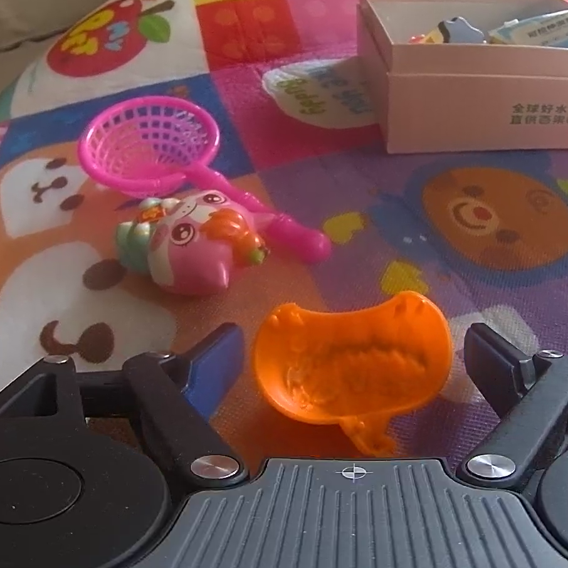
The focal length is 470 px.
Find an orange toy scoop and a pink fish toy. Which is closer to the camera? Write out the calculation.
Orange toy scoop: at (351, 358), depth ≈ 12.7 cm
Pink fish toy: at (191, 242), depth ≈ 17.0 cm
Compare the depths: 12.7 < 17.0
Closer to the camera: orange toy scoop
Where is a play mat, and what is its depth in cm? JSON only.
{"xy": [539, 318], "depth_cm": 17.7}
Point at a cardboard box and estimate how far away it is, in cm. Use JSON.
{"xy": [526, 104], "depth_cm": 25.9}
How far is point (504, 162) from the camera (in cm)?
26.9
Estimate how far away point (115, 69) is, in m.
0.38
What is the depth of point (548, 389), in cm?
8.2
